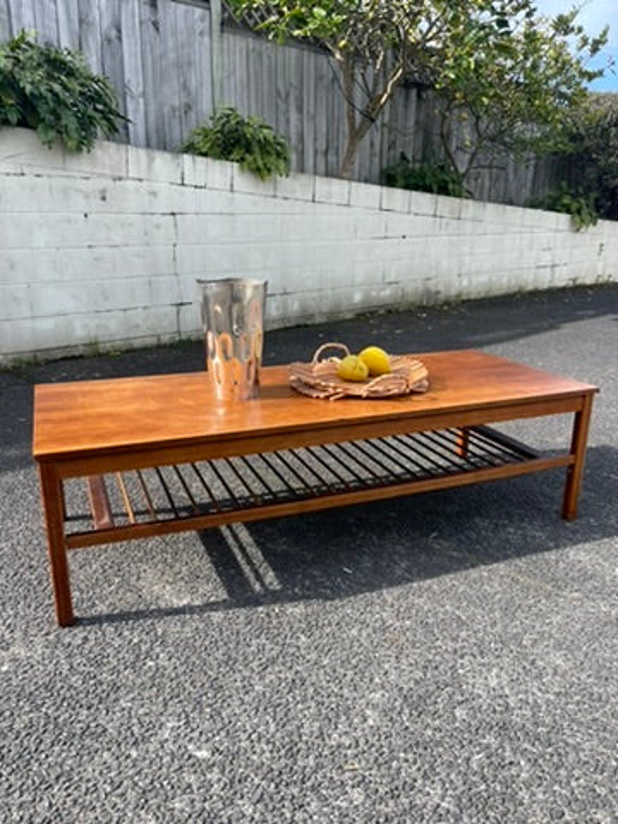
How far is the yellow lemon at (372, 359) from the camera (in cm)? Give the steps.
Edge pixels: (368, 346), (384, 374)
Actual span ≈ 11.0 cm
Span in the image = sqrt((384 - 368)^2 + (374 - 346)^2) = 32 px
Focal length ≈ 620 px
Depth = focal length * actual span / span in the image = 620 * 11.0 / 32 = 213.1 cm
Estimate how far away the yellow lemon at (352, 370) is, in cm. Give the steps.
Edge pixels: (336, 368), (368, 368)
Actual span ≈ 10.4 cm
Span in the image = 368 - 336 = 32 px
Depth = focal length * actual span / span in the image = 620 * 10.4 / 32 = 201.5 cm
